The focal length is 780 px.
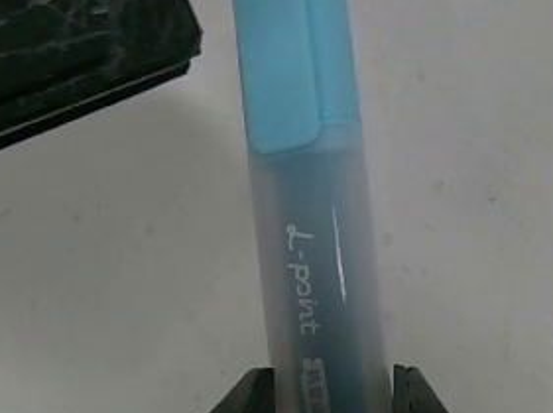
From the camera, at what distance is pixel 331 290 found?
144 millimetres

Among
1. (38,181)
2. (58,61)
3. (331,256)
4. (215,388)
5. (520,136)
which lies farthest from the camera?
(38,181)

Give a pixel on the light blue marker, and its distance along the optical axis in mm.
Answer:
(306, 260), 146 mm

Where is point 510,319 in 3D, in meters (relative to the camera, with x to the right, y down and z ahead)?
(0.059, 0.028, 0.189)

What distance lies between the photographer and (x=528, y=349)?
0.187 metres

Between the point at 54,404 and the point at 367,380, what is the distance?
0.135m

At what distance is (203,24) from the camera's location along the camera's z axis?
23.8 cm

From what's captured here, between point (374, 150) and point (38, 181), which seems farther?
point (38, 181)

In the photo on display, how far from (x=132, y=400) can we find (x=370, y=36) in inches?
4.94

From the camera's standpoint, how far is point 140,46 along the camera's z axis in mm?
118

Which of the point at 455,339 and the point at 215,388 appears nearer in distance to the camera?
the point at 455,339

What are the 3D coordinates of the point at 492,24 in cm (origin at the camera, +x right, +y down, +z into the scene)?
(5.6, -4.7, 20.1)

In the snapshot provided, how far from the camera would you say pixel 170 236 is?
234mm

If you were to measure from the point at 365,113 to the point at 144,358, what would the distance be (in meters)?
0.096

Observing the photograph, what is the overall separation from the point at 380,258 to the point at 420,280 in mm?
12

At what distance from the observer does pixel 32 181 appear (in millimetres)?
257

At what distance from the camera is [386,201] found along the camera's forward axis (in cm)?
20.7

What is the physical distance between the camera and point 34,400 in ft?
0.811
